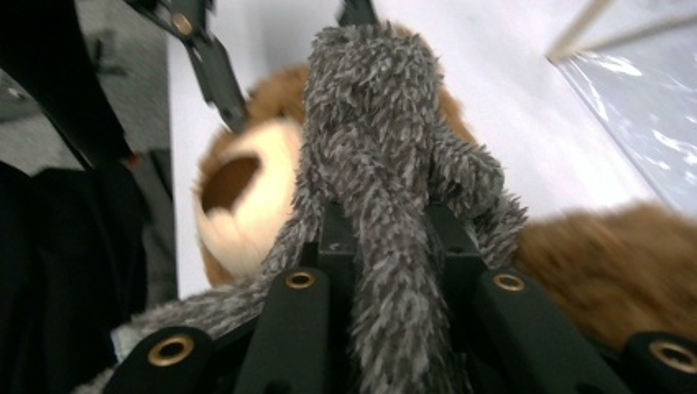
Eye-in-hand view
Please tell me whether the grey scarf at (373, 123) or the point at (354, 36) is farther from the camera.
Answer:
point at (354, 36)
How much distance separates the camera from the point at (377, 235) in millimetres?
Answer:
79
depth of the point at (203, 127)
Use millimetres.
Answer:
258
I need the depth offset of the point at (119, 291) relative to the point at (311, 250), please. Use millimetres.
Answer:
185
Estimate the distance between the camera and the point at (32, 355). Use millimetres.
Answer:
218
Find the depth of the point at (147, 68). Use millimetres.
Answer:
1199
